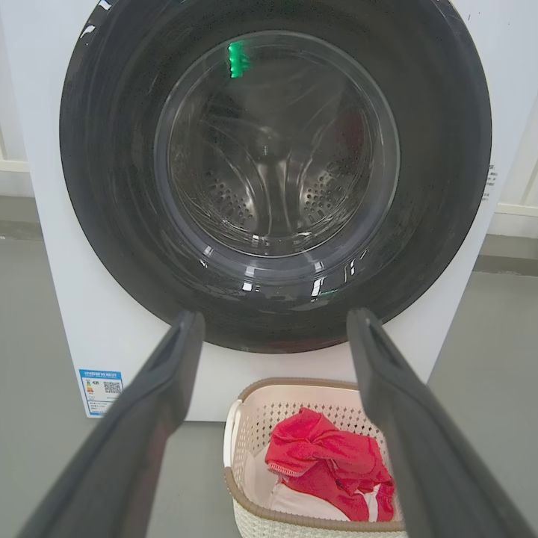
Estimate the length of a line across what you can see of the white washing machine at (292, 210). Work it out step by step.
Real size: about 58.0 cm
Edge pixels: (39, 210), (492, 210)
Apparent size = 492 - 39 = 453 px
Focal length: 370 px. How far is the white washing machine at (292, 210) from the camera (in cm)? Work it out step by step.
Depth = focal length * real size / apparent size = 370 * 58.0 / 453 = 47.4 cm
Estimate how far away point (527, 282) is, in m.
1.229
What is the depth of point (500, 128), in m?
0.428
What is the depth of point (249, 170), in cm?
47.7
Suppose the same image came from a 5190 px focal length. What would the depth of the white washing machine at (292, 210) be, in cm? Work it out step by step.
Depth = focal length * real size / apparent size = 5190 * 58.0 / 453 = 664.5 cm
